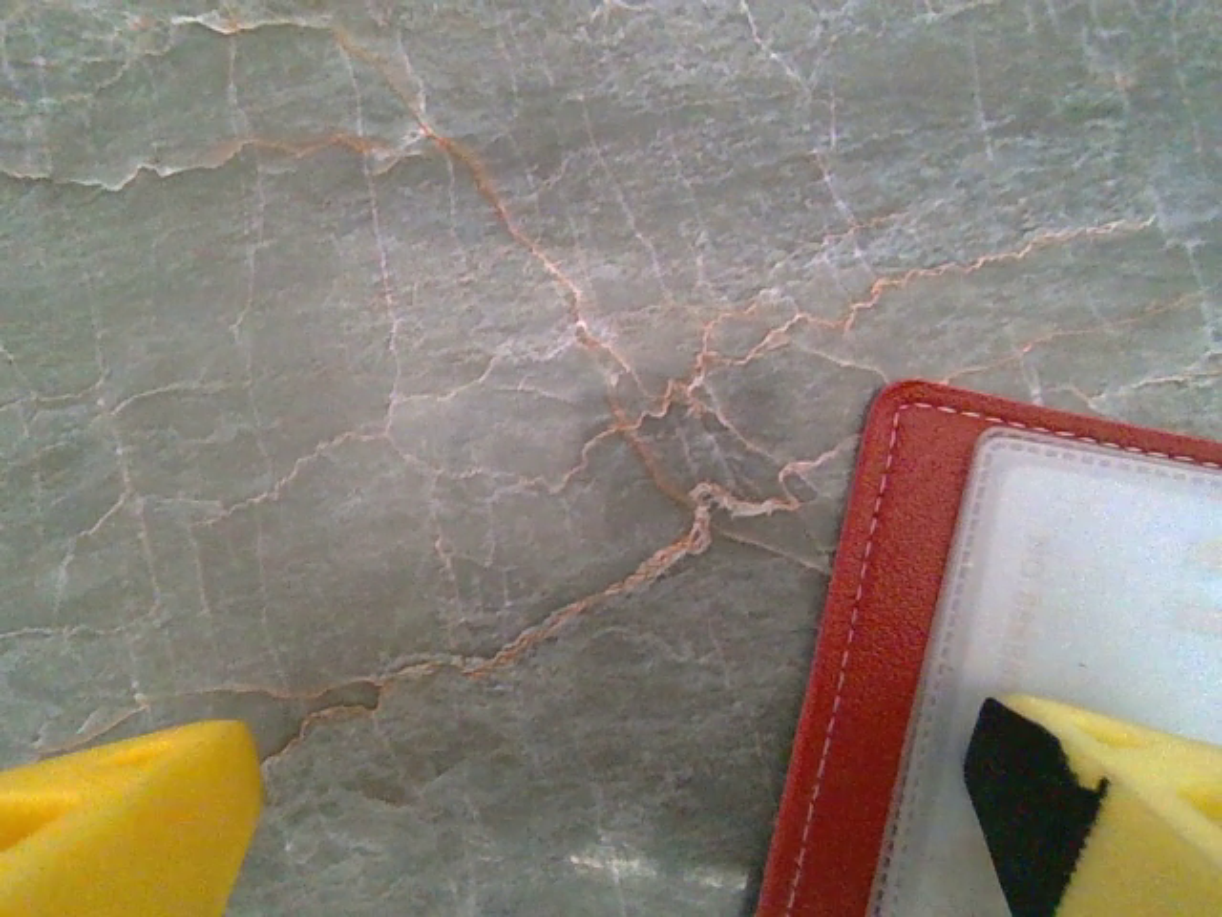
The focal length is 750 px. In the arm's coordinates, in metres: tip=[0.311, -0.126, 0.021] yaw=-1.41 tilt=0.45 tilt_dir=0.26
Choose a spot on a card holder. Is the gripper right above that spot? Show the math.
Card holder: at (923, 434)
Going straight down, the gripper lands at: (616, 706)
Error right in the image ≈ 0.042 m
Error up in the image ≈ 0.038 m
Image right, in the arm's axes = (cos(yaw), sin(yaw)) = (cos(-1.41), sin(-1.41)) = (0.160, -0.987)
Image up, in the arm's axes = (-sin(yaw), cos(yaw)) = (0.987, 0.160)
Move = error right × image right + error up × image up = 0.042 × (0.160, -0.987) + 0.038 × (0.987, 0.160) = (0.044, -0.035) m
Target = tip + move = (0.311, -0.126) + (0.044, -0.035) = (0.355, -0.161) m
Length of the move = √(0.044² + (-0.035)²) = 0.056 m
Lined up (within 0.02 m)? 0.056 ≥ 0.02, so no
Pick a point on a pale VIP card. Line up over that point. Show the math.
Pale VIP card: at (1079, 600)
Going straight down, the gripper lands at: (616, 706)
Error right in the image ≈ 0.062 m
Error up in the image ≈ 0.015 m
Image right, in the arm's axes = (cos(yaw), sin(yaw)) = (cos(-1.41), sin(-1.41)) = (0.160, -0.987)
Image up, in the arm's axes = (-sin(yaw), cos(yaw)) = (0.987, 0.160)
Move = error right × image right + error up × image up = 0.062 × (0.160, -0.987) + 0.015 × (0.987, 0.160) = (0.025, -0.059) m
Target = tip + move = (0.311, -0.126) + (0.025, -0.059) = (0.336, -0.185) m
Length of the move = √(0.025² + (-0.059)²) = 0.064 m
Lined up before moving (within 0.02 m)? 0.064 ≥ 0.02, so no
